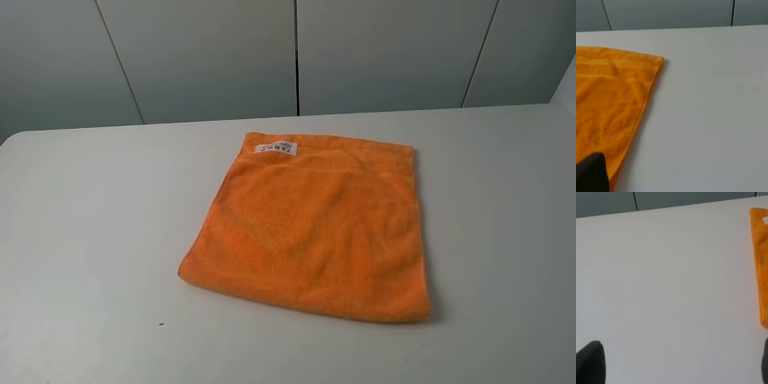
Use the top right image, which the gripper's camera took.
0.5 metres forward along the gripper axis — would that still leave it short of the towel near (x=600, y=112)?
Nope.
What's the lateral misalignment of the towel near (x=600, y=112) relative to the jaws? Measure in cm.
Left: 17.3 centimetres.
